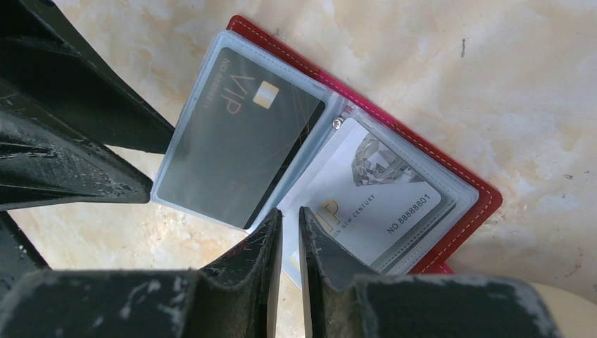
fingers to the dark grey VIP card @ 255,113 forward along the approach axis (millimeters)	33
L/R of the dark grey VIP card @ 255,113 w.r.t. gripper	left
